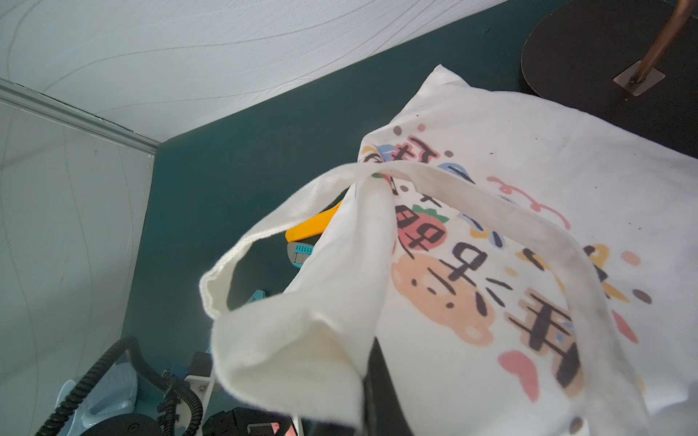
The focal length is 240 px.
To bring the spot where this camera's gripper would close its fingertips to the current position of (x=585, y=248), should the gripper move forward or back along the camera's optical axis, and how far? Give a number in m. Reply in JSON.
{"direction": "forward", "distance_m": 0.100}

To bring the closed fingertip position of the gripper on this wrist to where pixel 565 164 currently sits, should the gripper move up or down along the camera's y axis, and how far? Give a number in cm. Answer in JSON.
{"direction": "up", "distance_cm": 9.3}

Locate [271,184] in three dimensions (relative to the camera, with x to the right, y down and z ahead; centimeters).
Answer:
(-14.5, -5.1, 44.1)

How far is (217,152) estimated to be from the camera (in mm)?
541

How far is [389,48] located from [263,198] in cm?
32.0

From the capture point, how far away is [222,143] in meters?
0.540

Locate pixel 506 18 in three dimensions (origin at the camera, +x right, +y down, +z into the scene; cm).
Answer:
(20.0, -23.7, 31.6)

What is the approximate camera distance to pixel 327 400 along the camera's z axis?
0.232ft

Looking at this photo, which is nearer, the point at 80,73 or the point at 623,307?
the point at 623,307

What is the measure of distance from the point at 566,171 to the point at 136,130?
86.5cm

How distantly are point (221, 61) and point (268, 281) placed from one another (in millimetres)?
373

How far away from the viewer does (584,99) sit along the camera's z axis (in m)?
0.244

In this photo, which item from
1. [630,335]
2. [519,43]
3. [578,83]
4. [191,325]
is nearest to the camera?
[630,335]

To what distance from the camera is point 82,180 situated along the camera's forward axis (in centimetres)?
55.3

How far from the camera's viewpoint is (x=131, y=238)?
618mm

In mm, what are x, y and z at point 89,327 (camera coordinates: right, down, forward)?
(-589, 236, 547)

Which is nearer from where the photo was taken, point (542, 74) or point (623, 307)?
point (623, 307)

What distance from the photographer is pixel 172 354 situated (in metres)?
0.465

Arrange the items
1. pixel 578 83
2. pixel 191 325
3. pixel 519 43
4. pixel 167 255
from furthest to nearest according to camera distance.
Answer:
pixel 167 255 > pixel 191 325 > pixel 519 43 > pixel 578 83

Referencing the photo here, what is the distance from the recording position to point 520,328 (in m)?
0.187

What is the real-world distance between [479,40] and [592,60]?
12.8cm

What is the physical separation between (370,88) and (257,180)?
0.254 m

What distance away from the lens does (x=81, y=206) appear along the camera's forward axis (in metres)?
0.548

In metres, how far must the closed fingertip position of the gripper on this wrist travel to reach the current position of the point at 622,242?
0.232

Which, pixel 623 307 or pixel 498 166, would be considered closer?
pixel 623 307

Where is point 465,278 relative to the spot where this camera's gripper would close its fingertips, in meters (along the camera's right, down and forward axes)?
(0.094, -0.001, 0.109)

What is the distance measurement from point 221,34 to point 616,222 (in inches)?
21.33
